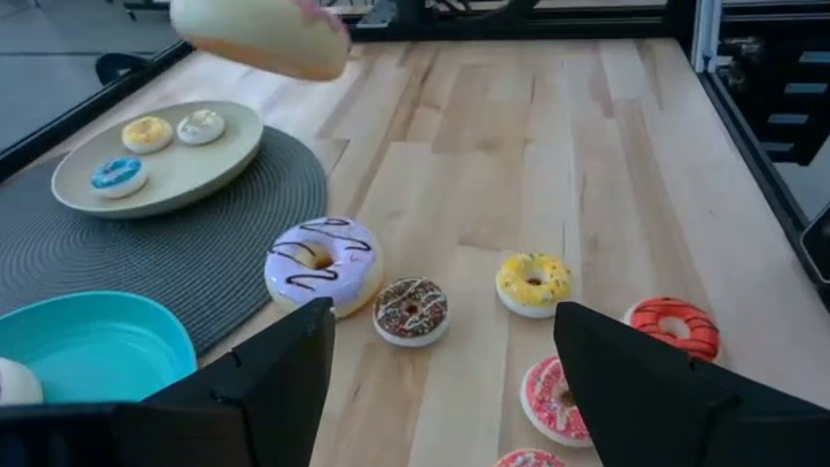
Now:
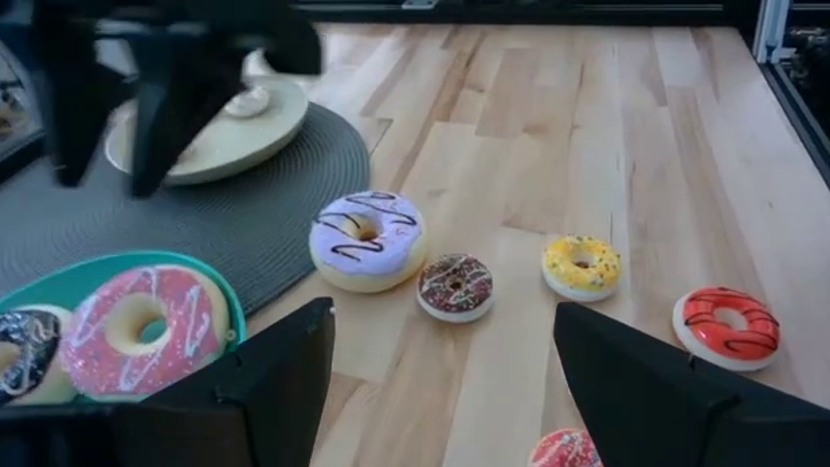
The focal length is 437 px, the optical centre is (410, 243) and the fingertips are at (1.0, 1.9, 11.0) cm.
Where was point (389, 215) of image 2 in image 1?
[343, 242]
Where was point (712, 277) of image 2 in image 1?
[658, 287]
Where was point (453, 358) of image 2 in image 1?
[411, 384]
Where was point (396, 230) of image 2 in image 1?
[351, 256]
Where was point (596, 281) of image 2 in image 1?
[548, 297]
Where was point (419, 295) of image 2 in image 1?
[376, 322]
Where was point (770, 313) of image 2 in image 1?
[711, 320]
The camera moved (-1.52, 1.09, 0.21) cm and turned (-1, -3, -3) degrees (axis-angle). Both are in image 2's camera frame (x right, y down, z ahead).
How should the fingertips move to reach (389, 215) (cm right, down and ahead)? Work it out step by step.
In image 1: (343, 242)
Lens distortion: small
With the camera's turn undone = (343, 242) rotated by (1, 3, 3) degrees = (367, 232)
Shift in x = 367 − 389 = -22 px
Pixels from centre = 367 − 410 = -43 px
Depth = (focal length × move right − pixels from centre × move ahead) / shift = (437 × (-1.52) − (-43) × 0.21) / (-22) = (-664.24 − (-9.03)) / (-22) = -655.21 / (-22) = 29.8 cm
Right of the camera = (x − centre x) × depth / focal length = (389 − 410) × 29.8 / 437 = -1.4 cm
Down from the camera = (y − centre y) × depth / focal length = (215 − 243) × 29.8 / 437 = -1.9 cm
Offset = (right, down, depth) − fingertips = (-1.4, -1.9, 29.8) − (1.0, 1.9, 11.0) = (-2.4, -3.8, 18.8) cm
If I closed now, would that point be between the fingertips? no
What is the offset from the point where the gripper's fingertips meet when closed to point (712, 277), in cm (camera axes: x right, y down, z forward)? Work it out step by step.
In image 1: (658, 287)
Lens distortion: small
With the camera's turn undone = (658, 287) rotated by (1, 3, 3) degrees = (686, 294)
Shift in x = 686 − 712 = -26 px
Pixels from centre = 686 − 410 = 276 px
Depth = (focal length × move right − pixels from centre × move ahead) / shift = (437 × (-1.52) − 276 × 0.21) / (-26) = (-664.24 − 57.96) / (-26) = -722.2 / (-26) = 27.8 cm
Right of the camera ≈ 19.5 cm
Down from the camera ≈ 2.2 cm
Offset = (right, down, depth) − fingertips = (19.5, 2.2, 27.8) − (1.0, 1.9, 11.0) = (18.5, 0.3, 16.8) cm
If I closed now, would that point be between the fingertips? no
